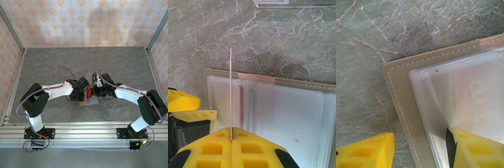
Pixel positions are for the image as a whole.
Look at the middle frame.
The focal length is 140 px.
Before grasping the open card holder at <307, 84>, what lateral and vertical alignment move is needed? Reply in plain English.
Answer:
6.3 cm to the right and 2.2 cm up should do it.
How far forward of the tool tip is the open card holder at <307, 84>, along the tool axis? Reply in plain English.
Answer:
3.3 cm from the fingertips.
